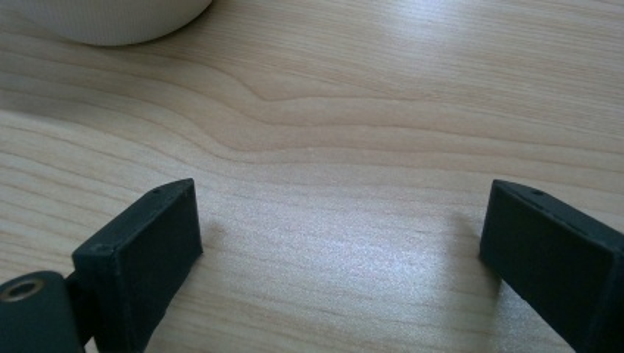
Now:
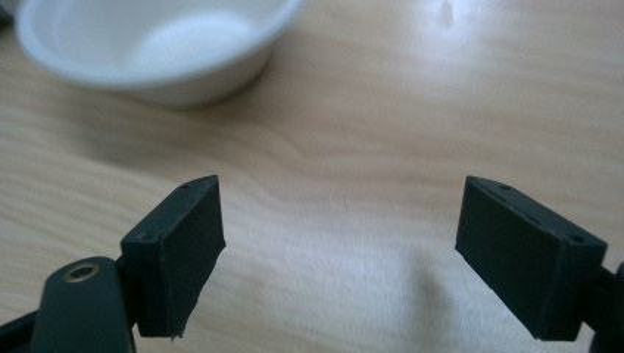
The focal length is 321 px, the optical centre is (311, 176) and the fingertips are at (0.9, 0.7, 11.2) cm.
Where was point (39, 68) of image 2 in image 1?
out of view
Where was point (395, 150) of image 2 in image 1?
[365, 92]
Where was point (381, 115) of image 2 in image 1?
[350, 54]
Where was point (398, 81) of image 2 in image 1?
[369, 18]
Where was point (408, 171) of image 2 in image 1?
[380, 114]
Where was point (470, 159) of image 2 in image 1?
[450, 100]
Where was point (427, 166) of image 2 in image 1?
[402, 108]
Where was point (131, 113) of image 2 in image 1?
[51, 56]
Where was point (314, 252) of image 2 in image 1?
[271, 208]
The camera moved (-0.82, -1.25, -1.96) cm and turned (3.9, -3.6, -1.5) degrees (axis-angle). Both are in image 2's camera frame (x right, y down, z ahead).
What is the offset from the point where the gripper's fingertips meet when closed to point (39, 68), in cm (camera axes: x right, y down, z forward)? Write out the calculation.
Match in image 1: out of view, so can't triangulate
Depth by eye ≈ 19.2 cm
Right of the camera ≈ -16.5 cm
Down from the camera ≈ -6.5 cm
From the fingertips = (right, down, depth) − fingertips = (-16.5, -6.5, 19.2) − (0.9, 0.7, 11.2) = (-17.4, -7.2, 8.0) cm
Between the fingers? no
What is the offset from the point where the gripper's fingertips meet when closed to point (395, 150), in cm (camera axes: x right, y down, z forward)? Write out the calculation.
Match in image 1: (365, 92)
Lens distortion: small
Without the rotation = (365, 92) rotated by (-3.9, 3.6, 1.5) degrees = (387, 116)
Parallax in y = 116 − 150 = -34 px
Pixels from centre = 116 − 176 = -60 px
Depth = (focal length × move down − pixels from centre × move ahead) / parallax = (321 × (-1.25) − (-60) × (-1.96)) / (-34) = (-401.25 − 117.6) / (-34) = -518.85 / (-34) = 15.3 cm
Right of the camera = (x − centre x) × depth / focal length = (395 − 311) × 15.3 / 321 = 4.0 cm
Down from the camera = (y − centre y) × depth / focal length = (150 − 176) × 15.3 / 321 = -1.2 cm
From the fingertips = (right, down, depth) − fingertips = (4.0, -1.2, 15.3) − (0.9, 0.7, 11.2) = (3.1, -1.9, 4.1) cm
Between the fingers? no
